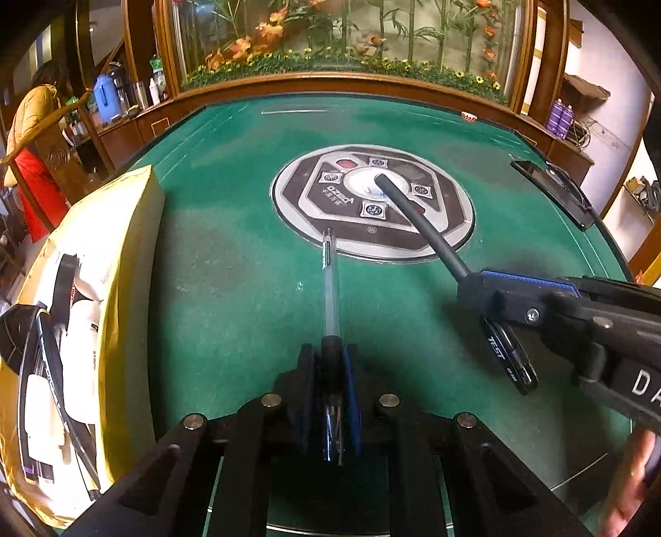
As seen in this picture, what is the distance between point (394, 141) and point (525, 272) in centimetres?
24.0

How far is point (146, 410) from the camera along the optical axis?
9.8 cm

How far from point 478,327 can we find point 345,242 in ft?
0.356

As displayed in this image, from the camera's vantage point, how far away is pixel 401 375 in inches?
4.88

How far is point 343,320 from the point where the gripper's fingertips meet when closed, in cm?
2.2

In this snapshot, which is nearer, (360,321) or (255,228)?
(360,321)

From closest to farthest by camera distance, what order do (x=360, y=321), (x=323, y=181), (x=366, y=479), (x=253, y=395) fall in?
(x=366, y=479)
(x=253, y=395)
(x=360, y=321)
(x=323, y=181)

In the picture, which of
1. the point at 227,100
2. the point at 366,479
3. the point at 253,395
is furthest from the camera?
the point at 227,100

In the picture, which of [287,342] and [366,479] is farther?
[287,342]

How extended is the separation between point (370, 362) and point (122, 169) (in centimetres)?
46.4

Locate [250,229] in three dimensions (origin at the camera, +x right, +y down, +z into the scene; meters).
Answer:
(-0.059, -0.044, 0.190)

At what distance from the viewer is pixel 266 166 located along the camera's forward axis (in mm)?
252

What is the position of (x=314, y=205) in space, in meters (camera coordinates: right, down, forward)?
(-0.010, -0.068, 0.206)

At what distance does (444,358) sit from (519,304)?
0.214ft

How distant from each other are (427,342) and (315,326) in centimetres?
6.6

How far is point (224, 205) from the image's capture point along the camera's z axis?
210 mm

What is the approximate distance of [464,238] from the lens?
0.185 metres

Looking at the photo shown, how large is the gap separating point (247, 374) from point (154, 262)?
0.127 metres

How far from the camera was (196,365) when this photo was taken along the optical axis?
0.126 metres

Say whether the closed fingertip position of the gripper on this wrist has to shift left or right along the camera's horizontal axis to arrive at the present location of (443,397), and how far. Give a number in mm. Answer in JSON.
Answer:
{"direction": "right", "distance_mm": 62}

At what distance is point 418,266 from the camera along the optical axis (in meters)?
0.167

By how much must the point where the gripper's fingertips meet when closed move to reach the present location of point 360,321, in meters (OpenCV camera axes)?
(0.020, -0.014, 0.013)

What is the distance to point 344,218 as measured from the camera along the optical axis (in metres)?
0.195

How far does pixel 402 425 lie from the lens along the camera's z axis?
0.066 m

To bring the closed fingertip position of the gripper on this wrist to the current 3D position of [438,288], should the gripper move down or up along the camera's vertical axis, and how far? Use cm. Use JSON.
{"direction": "up", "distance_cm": 3.3}

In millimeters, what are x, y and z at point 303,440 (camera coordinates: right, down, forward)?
(-7, 47, 66)

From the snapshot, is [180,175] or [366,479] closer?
[366,479]
